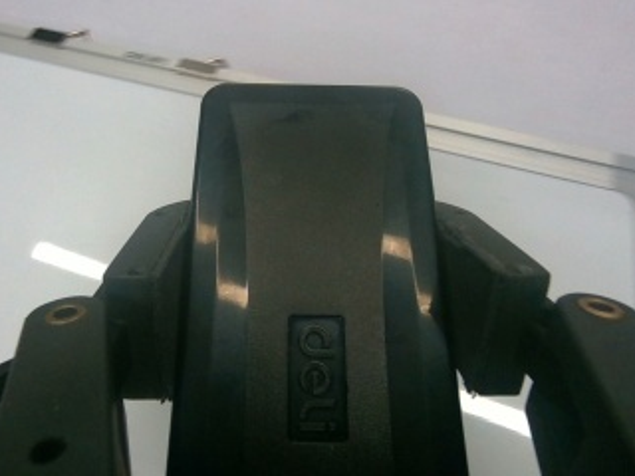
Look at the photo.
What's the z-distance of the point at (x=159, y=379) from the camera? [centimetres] 7.0 cm
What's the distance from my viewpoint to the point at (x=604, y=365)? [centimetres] 6.0 cm
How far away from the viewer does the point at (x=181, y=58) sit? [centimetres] 21.1 cm
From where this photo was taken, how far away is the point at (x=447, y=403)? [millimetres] 74 mm
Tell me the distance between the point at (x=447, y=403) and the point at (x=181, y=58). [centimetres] 20.2 cm
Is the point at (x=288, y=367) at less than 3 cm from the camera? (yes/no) no
